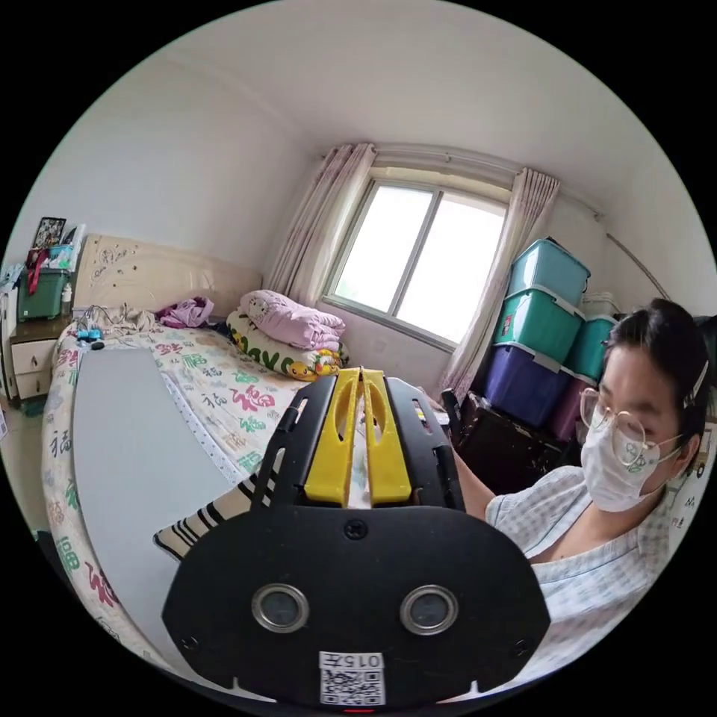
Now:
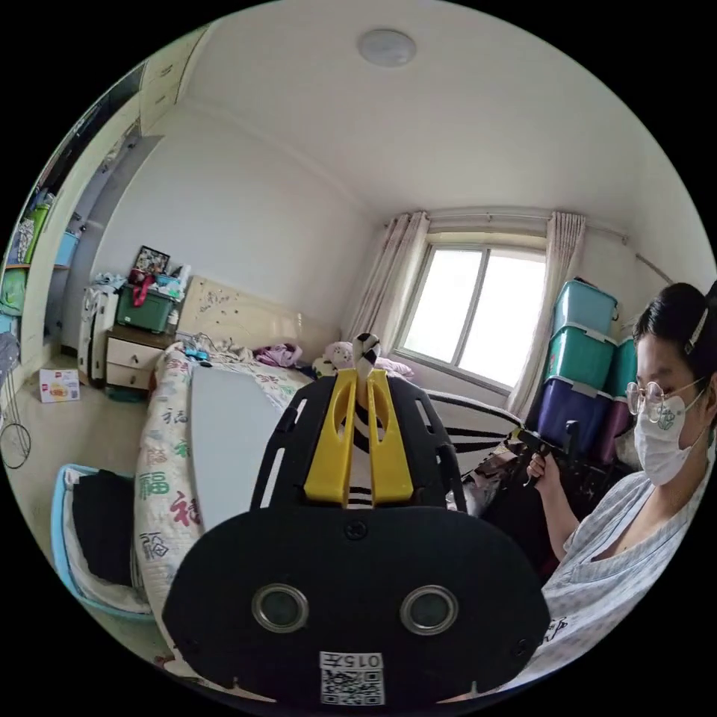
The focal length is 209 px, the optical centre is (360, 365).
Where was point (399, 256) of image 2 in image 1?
[335, 190]
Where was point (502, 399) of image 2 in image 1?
[445, 356]
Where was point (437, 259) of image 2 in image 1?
[379, 196]
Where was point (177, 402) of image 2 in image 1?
[62, 418]
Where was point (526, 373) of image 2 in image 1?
[475, 330]
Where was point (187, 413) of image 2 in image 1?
[70, 431]
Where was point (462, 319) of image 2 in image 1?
[403, 264]
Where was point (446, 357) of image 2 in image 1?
[382, 306]
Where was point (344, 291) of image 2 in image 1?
[267, 230]
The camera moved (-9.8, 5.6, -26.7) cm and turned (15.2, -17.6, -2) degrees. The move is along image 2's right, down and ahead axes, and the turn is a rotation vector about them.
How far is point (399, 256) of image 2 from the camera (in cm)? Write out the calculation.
Match in image 1: (335, 190)
Lens distortion: too large to triangulate
Depth by eye ≈ 226.7 cm
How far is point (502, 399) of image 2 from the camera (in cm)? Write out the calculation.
Match in image 1: (445, 356)
Lens distortion: too large to triangulate
Depth by eye ≈ 147.2 cm
